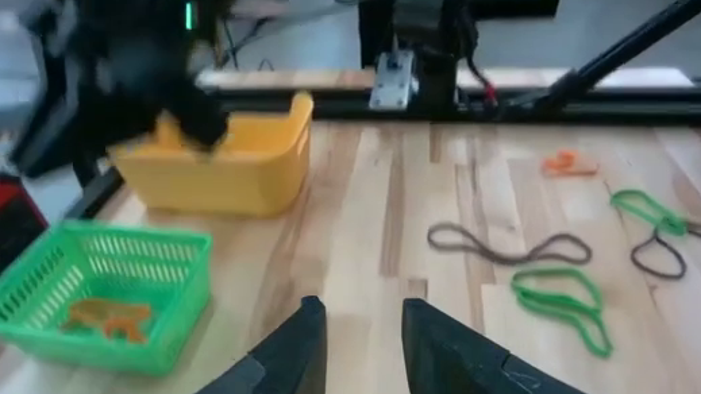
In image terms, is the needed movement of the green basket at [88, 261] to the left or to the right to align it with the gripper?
right
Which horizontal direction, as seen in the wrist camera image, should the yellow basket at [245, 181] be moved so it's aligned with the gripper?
right
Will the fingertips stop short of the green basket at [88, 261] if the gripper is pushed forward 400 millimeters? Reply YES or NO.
NO
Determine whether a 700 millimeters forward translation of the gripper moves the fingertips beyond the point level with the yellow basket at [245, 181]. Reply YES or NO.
YES
